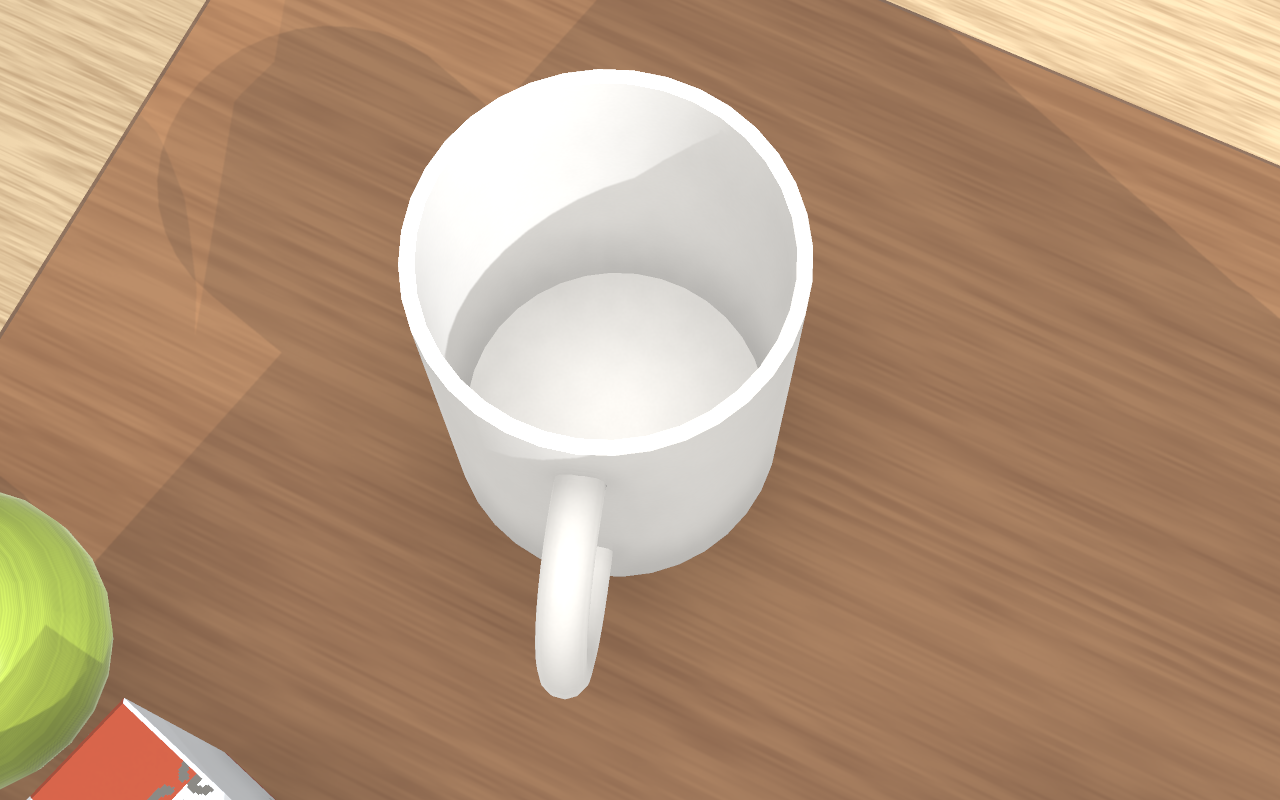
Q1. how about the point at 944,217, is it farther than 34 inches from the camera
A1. Nope.

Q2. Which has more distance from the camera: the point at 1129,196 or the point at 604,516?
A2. The point at 1129,196.

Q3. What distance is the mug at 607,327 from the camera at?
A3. Approximately 17.7 inches.

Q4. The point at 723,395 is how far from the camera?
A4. Approximately 17.5 inches.

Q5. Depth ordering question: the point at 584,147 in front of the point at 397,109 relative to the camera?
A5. Yep.

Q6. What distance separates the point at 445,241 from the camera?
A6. Approximately 14.8 inches.

